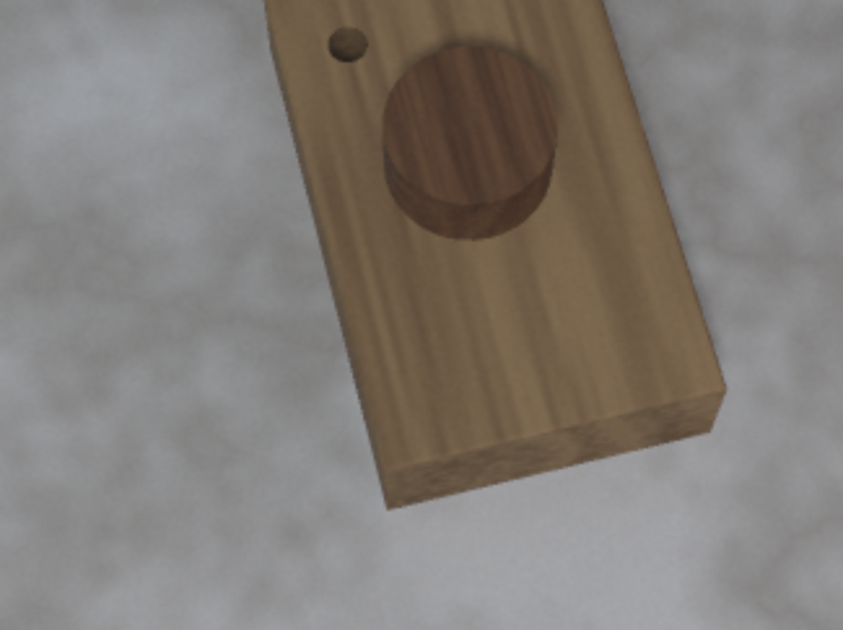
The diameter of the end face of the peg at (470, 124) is 2.4 cm.
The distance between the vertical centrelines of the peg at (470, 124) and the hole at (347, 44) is 2.5 cm.
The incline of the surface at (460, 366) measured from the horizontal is 0°.
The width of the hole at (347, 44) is 0.6 cm.
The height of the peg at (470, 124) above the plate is 1.2 cm.
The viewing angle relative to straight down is 21°.
